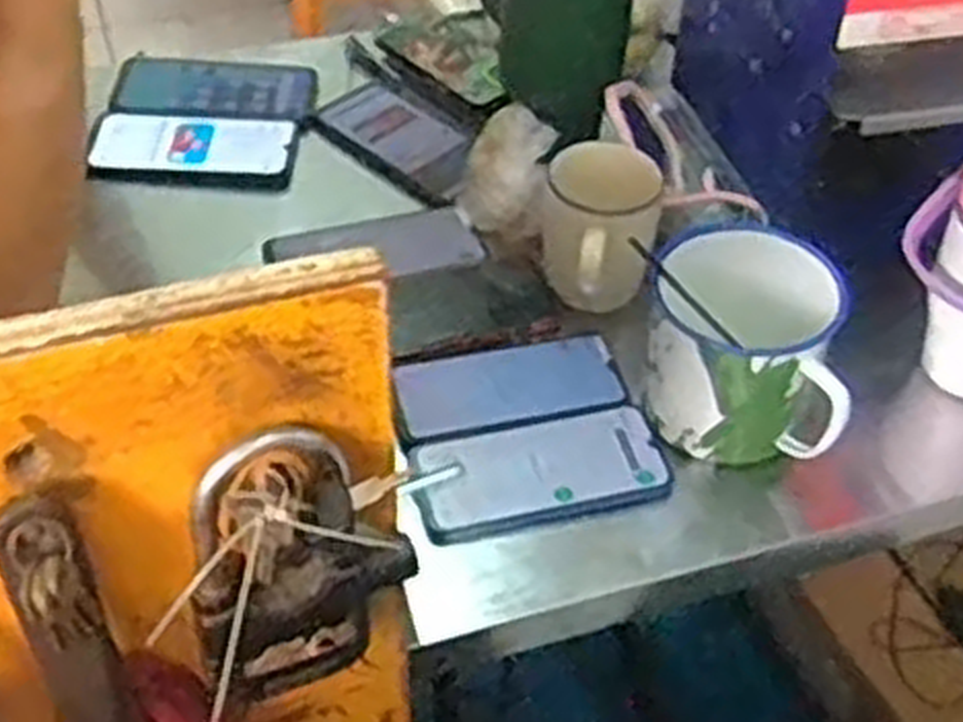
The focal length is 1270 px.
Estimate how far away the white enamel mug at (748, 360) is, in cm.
86.2
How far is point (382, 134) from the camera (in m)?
1.07
